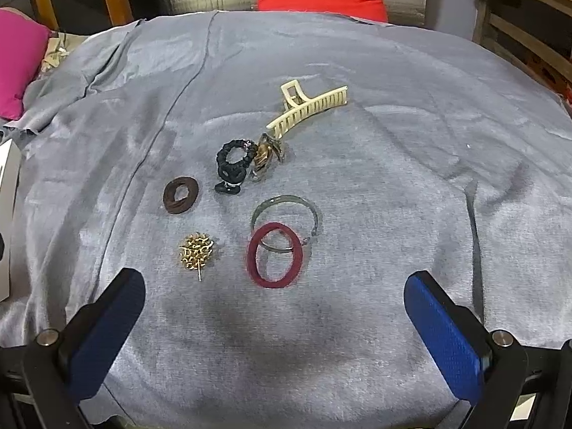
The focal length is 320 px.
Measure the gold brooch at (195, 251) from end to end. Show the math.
Real span ≈ 4.0 cm
Edge pixels: (187, 270), (203, 233)
Span in pixels = sqrt((203 - 187)^2 + (270 - 233)^2) = 40 px
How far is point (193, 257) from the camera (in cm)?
28.8
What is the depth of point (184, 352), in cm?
22.9
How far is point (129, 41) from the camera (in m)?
0.70
